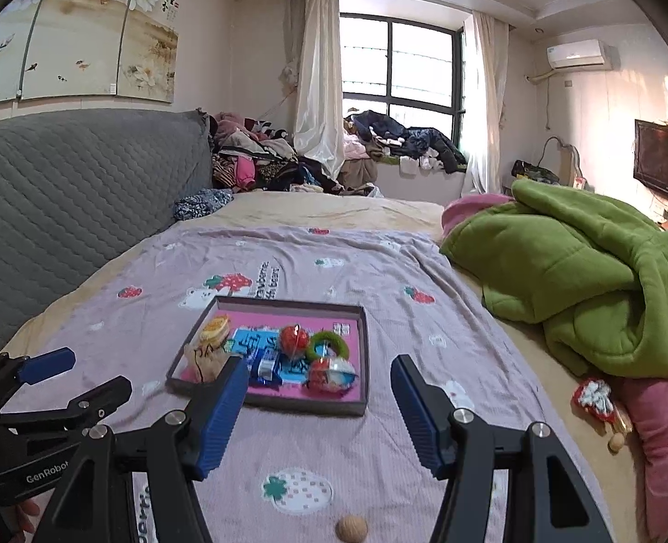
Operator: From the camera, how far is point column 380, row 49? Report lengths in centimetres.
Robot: about 265.1 centimetres
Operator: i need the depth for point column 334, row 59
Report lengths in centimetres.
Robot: about 202.7 centimetres
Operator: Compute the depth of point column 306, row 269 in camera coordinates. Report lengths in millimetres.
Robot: about 720 millimetres
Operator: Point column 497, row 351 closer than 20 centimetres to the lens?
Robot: no
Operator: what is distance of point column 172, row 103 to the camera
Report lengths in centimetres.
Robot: about 138.4 centimetres
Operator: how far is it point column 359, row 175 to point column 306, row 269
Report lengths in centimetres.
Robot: about 214.4 centimetres
